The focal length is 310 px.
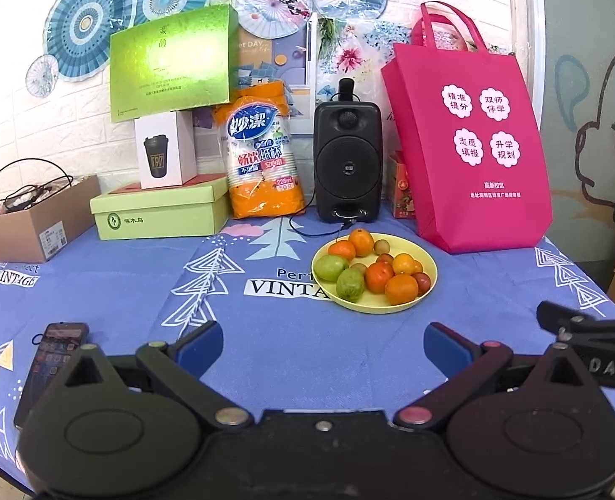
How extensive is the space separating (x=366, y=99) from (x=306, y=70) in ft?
0.471

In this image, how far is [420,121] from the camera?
18.94 inches

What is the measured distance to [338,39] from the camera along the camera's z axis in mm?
545

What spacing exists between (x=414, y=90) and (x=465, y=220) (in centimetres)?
25.0

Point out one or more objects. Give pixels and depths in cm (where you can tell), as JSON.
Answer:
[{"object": "pink tote bag", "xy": [466, 138], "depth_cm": 49.7}, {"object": "cardboard box", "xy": [32, 227]}, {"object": "black speaker", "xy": [348, 160], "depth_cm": 54.9}, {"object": "phone", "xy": [52, 357]}, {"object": "yellow plate", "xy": [426, 265]}]

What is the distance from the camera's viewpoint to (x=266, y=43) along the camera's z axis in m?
0.549

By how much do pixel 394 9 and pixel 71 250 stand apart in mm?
861

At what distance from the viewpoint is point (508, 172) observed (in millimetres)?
500

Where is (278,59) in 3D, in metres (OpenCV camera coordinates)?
(-0.064, -0.398, 0.569)

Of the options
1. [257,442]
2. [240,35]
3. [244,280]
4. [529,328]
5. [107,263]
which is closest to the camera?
[257,442]

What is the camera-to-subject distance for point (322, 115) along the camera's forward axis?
524 mm

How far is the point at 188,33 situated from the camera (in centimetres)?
46.3

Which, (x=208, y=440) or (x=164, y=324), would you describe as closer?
(x=208, y=440)

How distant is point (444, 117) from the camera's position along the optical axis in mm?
492

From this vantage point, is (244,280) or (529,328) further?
(244,280)

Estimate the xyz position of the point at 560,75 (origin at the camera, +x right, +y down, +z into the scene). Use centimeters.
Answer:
(66.1, -46.6, 52.4)

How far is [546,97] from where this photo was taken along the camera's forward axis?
1.840ft

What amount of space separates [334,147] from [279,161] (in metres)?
0.118
